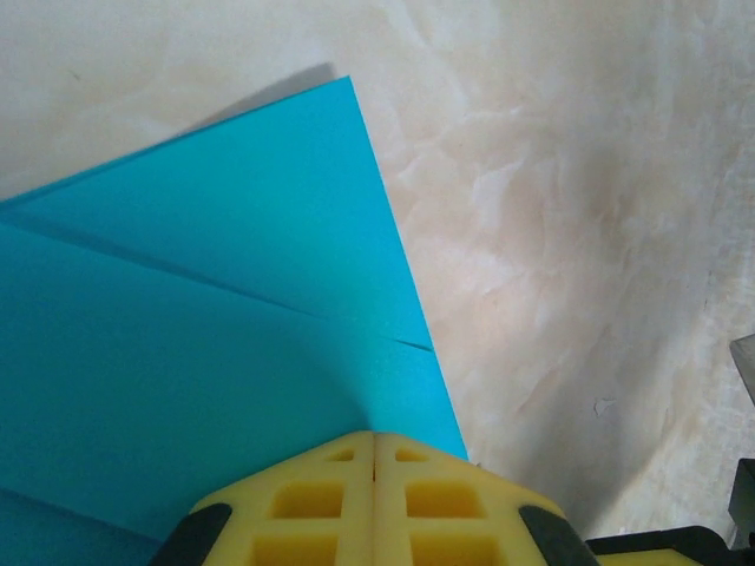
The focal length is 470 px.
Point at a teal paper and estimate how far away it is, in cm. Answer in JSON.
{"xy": [210, 313], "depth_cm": 6.8}
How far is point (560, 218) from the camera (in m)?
0.13
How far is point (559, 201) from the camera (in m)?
0.13
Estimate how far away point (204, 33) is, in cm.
6.5
